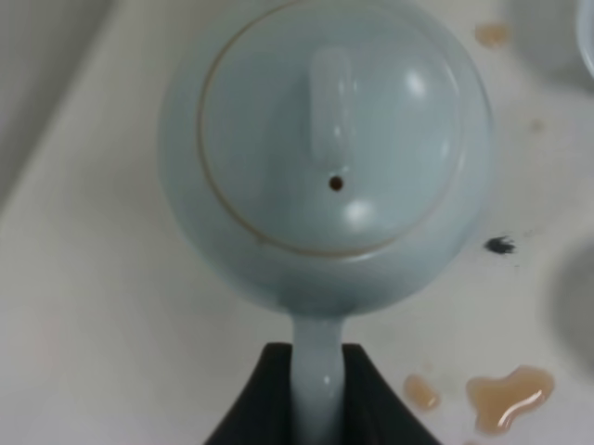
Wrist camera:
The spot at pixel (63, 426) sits 25.2 cm from the camera.
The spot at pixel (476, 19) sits 21.5 cm from the camera.
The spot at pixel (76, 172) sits 25.3 cm from the camera.
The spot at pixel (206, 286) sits 23.9 cm from the camera.
